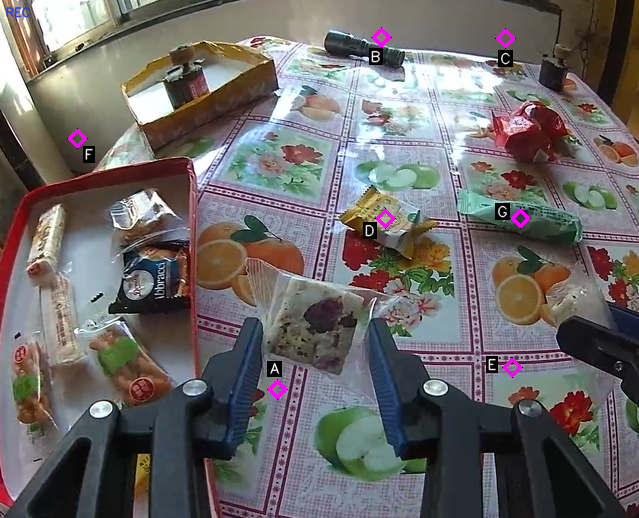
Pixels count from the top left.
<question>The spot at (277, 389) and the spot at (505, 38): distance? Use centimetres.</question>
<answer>144.7</answer>
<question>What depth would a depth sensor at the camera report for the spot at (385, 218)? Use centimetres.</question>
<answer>26.6</answer>
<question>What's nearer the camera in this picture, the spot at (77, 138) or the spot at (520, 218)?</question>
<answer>spot at (520, 218)</answer>
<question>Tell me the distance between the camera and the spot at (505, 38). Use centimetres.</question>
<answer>93.4</answer>
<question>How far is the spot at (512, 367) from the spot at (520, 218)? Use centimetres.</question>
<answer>13.2</answer>
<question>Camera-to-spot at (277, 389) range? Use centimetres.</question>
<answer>20.3</answer>
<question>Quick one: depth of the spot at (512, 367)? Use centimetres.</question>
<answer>19.4</answer>
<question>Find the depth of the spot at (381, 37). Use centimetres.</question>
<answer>103.4</answer>
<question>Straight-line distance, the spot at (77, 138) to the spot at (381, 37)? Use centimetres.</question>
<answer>177.9</answer>
